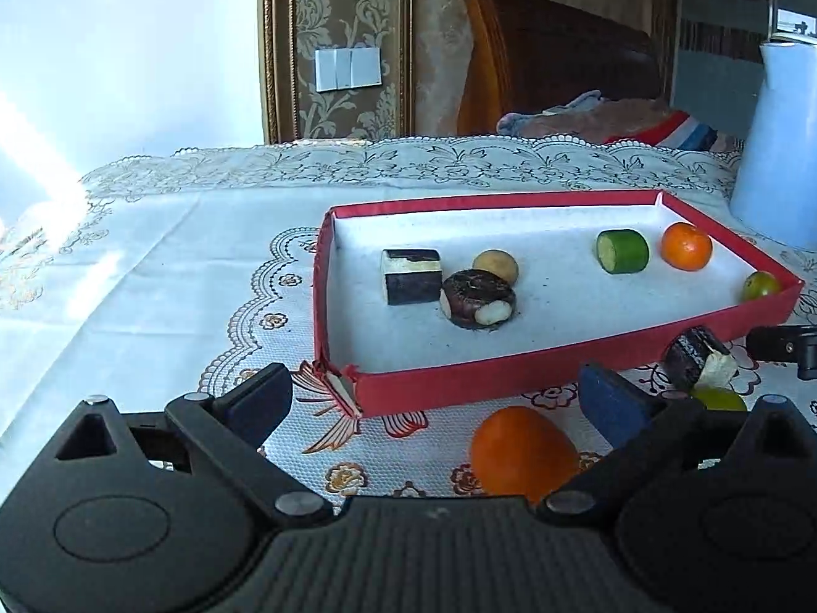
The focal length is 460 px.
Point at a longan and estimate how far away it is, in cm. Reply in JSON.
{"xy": [497, 266], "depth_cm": 29.8}
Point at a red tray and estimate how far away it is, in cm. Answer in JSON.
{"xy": [503, 377], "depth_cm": 20.6}
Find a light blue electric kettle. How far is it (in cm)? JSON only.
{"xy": [806, 149], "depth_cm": 36.6}
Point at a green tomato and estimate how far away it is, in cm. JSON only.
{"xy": [761, 286], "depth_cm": 26.7}
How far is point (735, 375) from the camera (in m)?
0.228
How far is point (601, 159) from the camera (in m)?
0.637
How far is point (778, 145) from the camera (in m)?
0.391
